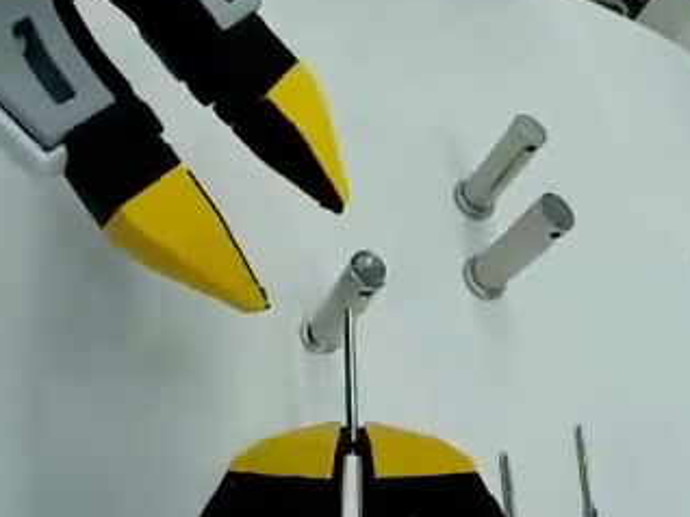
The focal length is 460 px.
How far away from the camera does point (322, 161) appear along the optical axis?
0.14m

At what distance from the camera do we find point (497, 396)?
204 millimetres

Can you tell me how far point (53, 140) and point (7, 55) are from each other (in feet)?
0.08

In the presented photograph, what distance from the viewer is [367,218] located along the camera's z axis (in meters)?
0.23

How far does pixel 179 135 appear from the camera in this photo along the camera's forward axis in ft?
0.73

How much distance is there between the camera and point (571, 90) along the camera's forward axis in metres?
0.37

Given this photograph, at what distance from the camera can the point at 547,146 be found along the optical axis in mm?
312

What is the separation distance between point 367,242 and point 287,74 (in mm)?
108

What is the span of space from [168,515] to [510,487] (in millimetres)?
146

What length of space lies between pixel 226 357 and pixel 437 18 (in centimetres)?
33.8

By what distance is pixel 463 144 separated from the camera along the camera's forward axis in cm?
28.3

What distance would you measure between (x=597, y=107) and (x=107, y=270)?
0.42 m

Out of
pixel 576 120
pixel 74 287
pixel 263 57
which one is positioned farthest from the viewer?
pixel 576 120

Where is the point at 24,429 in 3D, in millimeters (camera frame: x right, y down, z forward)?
(-122, 69, 137)

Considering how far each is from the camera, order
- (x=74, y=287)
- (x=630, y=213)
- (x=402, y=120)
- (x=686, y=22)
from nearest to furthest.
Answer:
(x=74, y=287) < (x=402, y=120) < (x=630, y=213) < (x=686, y=22)

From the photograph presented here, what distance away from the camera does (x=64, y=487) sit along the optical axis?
0.435 feet

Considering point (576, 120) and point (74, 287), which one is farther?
point (576, 120)

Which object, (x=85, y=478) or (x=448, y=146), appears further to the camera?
(x=448, y=146)

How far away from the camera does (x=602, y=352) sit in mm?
234

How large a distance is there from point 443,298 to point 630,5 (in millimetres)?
3580

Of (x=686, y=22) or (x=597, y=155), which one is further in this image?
(x=686, y=22)

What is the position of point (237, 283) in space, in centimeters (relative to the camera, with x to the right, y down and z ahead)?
(-2.8, 0.7, 11.7)

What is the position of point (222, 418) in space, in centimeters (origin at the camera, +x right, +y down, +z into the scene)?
(-4.7, 6.2, 16.6)
